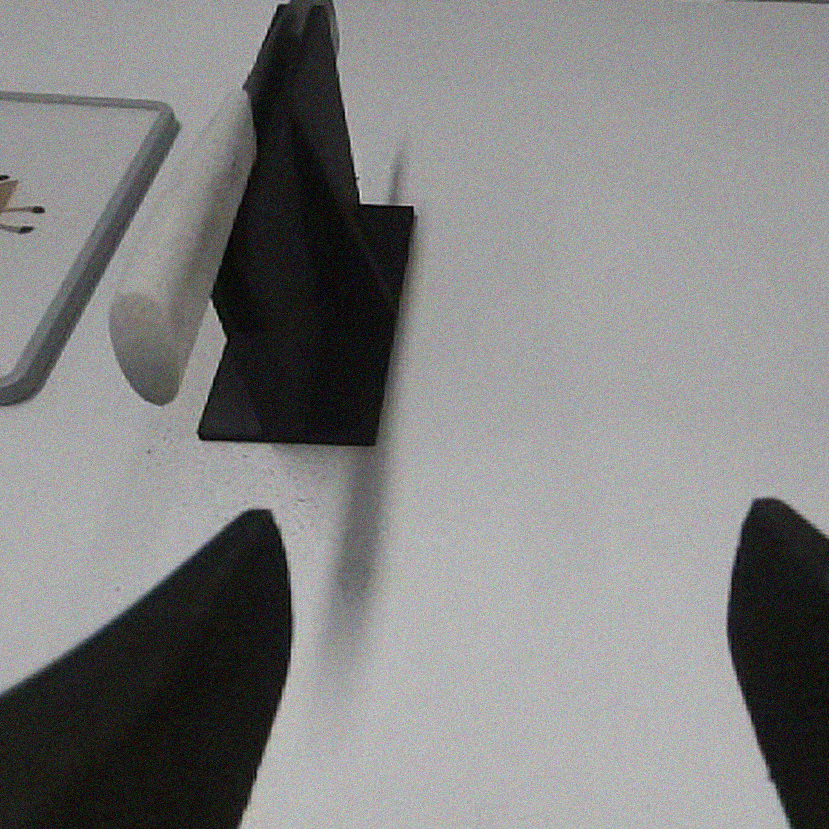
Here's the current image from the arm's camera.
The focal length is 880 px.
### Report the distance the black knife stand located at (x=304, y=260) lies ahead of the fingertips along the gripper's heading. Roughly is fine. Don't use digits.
Two hundred sixty-three millimetres.

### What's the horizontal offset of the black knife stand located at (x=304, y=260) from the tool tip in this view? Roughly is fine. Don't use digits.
Left: eighty-four millimetres.

